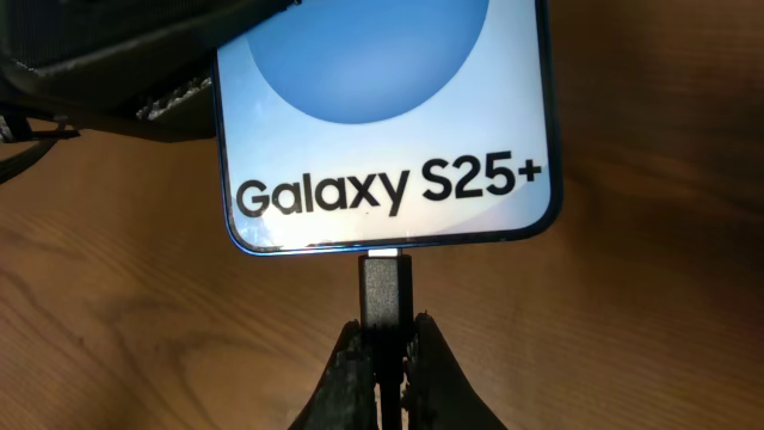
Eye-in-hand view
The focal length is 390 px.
Question: How far must you still advance to be level with the phone?
Answer: 0.011 m in the pointing direction.

Question: Estimate the sideways and vertical offset of the phone from the gripper's line of sight.
Answer: Roughly 0.002 m right and 0.058 m up.

